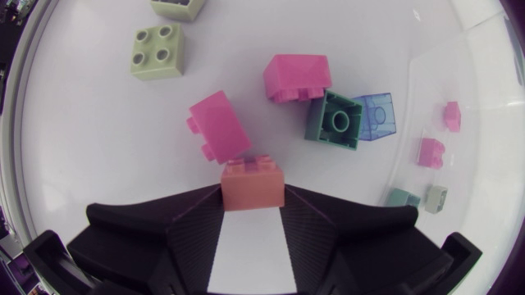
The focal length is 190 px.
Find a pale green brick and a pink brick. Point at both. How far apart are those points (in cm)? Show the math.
Pale green brick: at (157, 57), depth: about 8.9 cm
Pink brick: at (214, 122), depth: about 8.7 cm
Difference across the image: about 5.3 cm
Depth difference = 8.9 - 8.7 = 0.2 cm
Straight-line distance = sqrt(difference across the image^2 + depth difference^2) = sqrt(5.3^2 + 0.2^2) = 5.3 cm
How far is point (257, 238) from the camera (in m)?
0.124
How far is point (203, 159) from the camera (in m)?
0.117
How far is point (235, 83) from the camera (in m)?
0.118
